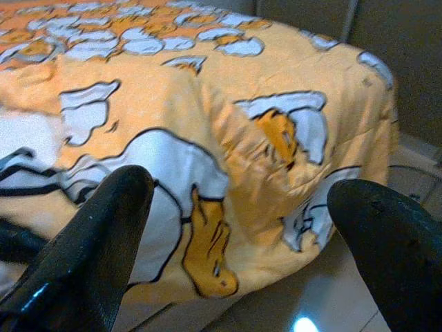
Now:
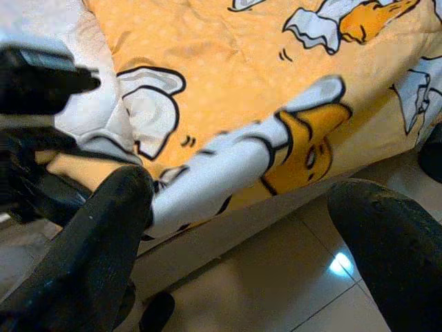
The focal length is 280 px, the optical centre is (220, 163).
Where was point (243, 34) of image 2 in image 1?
hidden
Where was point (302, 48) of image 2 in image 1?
hidden
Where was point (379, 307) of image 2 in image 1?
on the gripper
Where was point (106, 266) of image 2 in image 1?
on the gripper
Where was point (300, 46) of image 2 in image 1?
hidden
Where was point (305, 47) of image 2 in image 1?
hidden
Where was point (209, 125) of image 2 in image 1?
hidden
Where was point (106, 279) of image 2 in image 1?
on the gripper
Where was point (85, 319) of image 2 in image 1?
on the gripper
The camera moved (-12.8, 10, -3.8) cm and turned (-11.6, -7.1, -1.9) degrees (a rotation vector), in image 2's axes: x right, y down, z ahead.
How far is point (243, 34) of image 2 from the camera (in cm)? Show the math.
In image 1: hidden, so can't triangulate
Depth by eye ≈ 45.5 cm
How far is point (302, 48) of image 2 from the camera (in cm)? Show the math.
In image 1: hidden, so can't triangulate
Depth by eye ≈ 45.3 cm
